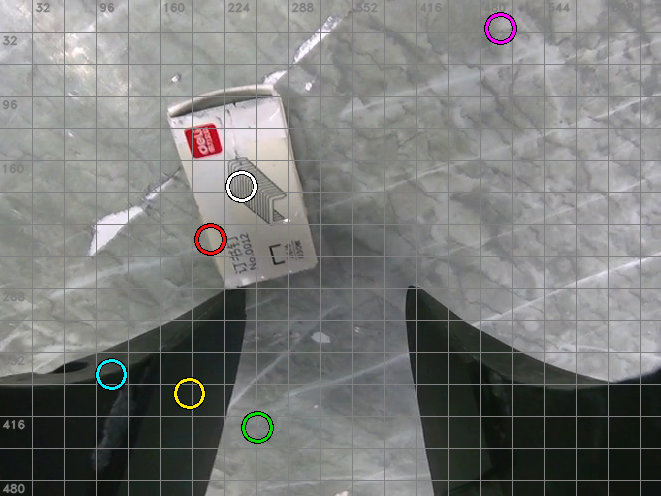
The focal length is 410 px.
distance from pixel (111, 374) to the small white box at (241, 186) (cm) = 6.5
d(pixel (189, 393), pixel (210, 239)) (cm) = 4.9
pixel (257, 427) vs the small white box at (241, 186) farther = pixel (257, 427)
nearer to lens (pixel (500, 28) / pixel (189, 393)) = pixel (189, 393)
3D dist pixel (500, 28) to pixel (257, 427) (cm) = 18.3
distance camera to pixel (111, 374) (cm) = 7.0
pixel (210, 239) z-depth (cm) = 12.8
